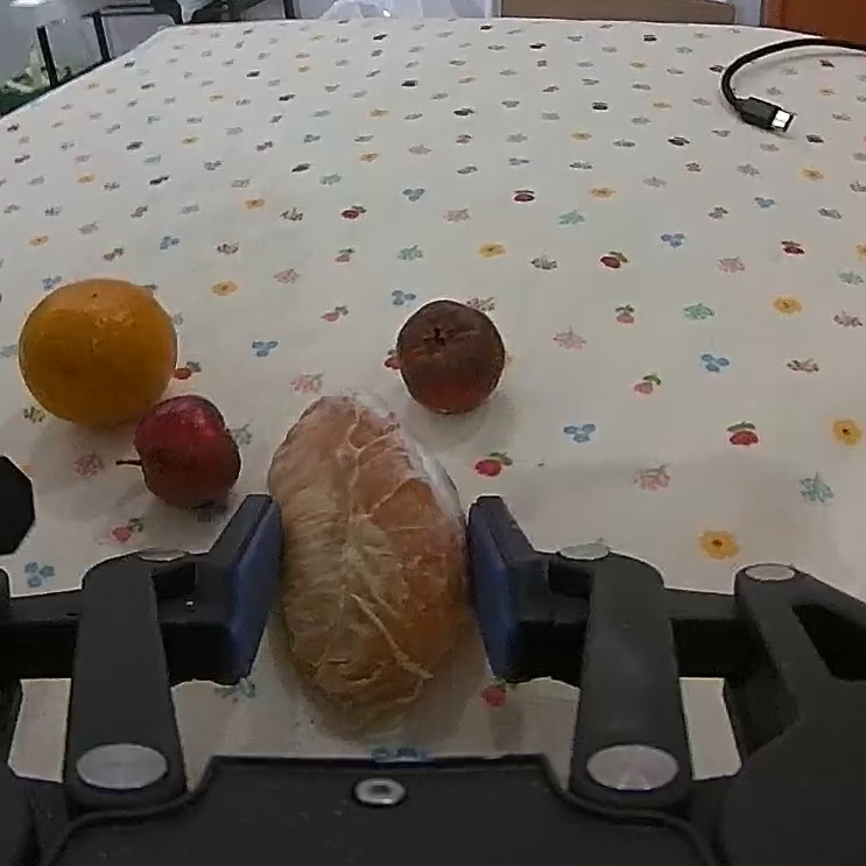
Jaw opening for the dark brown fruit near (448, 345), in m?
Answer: 0.025 m
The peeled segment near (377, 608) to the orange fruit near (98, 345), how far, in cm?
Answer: 10.7 cm
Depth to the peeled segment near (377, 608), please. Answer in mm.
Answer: 121 mm
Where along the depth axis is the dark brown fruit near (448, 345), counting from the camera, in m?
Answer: 0.197 m
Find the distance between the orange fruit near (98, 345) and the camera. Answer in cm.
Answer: 19.7 cm
